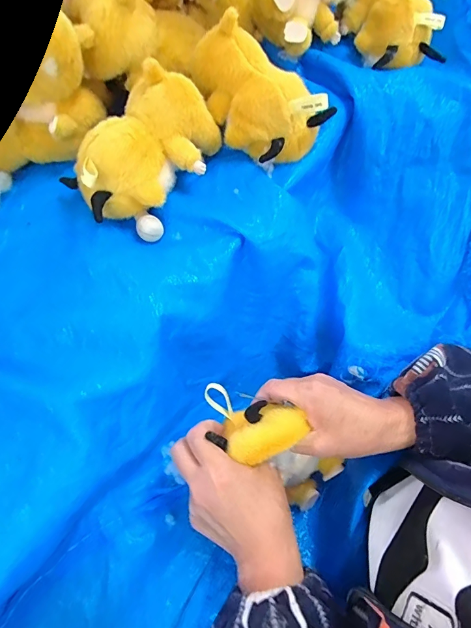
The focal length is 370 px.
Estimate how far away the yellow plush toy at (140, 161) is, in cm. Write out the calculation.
Opposite edges: (190, 79), (95, 221)
Real span ≈ 16.1 cm
Span in pixels = √((190 - 95)² + (221 - 79)²) = 171 px
Depth = focal length × real span / span in pixels = 370 × 16.1 / 171 = 34.8 cm
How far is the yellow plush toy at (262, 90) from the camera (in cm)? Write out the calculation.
Opposite edges: (196, 45), (309, 151)
Real span ≈ 15.8 cm
Span in pixels = √((309 - 196)² + (151 - 45)²) = 155 px
Depth = focal length × real span / span in pixels = 370 × 15.8 / 155 = 37.7 cm
